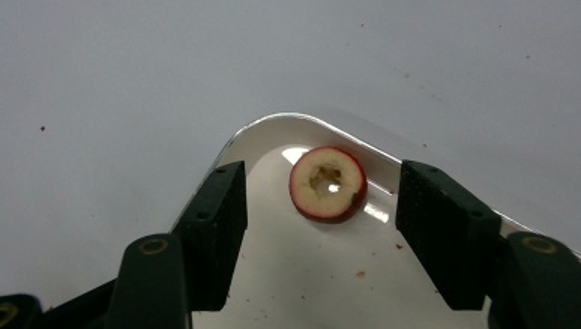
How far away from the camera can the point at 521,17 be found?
13.7 centimetres

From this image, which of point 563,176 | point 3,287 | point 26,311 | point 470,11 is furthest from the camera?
point 3,287

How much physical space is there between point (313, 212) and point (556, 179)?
0.091m

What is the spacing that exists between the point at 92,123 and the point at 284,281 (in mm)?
140

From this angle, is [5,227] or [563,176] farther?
[5,227]

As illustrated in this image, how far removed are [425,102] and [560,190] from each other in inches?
2.30

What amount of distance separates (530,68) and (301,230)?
0.115 m

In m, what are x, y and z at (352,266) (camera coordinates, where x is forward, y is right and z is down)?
(0.127, 0.024, 0.040)

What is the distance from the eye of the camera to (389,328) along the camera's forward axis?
0.390 ft

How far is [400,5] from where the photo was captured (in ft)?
0.500

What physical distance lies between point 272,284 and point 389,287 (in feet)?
0.151

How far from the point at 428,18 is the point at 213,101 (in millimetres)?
109

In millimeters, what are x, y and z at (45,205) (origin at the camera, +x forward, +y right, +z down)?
(178, -134, 22)

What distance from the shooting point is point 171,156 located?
0.541ft

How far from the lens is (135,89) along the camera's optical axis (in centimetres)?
18.2

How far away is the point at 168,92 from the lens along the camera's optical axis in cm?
17.5

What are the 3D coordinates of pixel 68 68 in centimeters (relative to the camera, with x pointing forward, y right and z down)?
(19.9, -13.6, -5.9)

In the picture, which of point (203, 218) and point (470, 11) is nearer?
point (203, 218)

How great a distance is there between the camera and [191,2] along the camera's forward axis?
0.611 feet

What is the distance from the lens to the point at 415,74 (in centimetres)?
14.3

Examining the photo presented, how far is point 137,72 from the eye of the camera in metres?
0.184

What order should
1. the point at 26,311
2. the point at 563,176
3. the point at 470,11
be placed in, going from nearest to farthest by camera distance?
the point at 26,311 < the point at 563,176 < the point at 470,11

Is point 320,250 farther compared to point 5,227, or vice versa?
point 5,227
